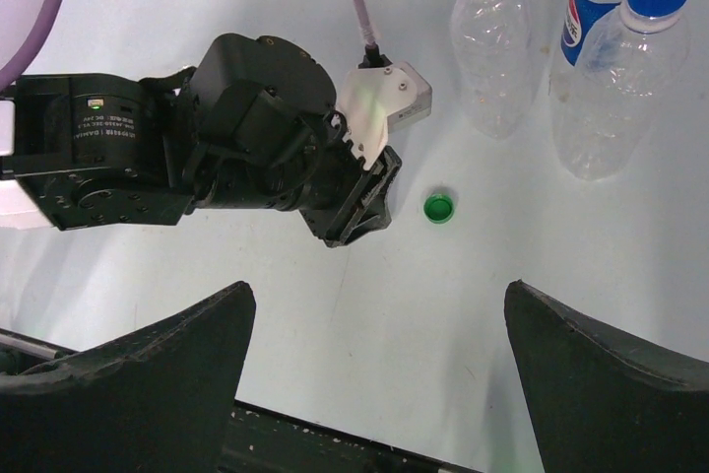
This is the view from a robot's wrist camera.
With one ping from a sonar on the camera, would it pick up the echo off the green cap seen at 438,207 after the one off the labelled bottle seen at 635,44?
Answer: Yes.
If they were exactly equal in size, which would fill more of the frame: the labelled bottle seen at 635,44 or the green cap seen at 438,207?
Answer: The labelled bottle.
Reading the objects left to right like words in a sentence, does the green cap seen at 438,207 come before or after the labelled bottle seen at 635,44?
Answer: Before.
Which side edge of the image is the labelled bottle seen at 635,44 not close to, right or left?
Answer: Left.
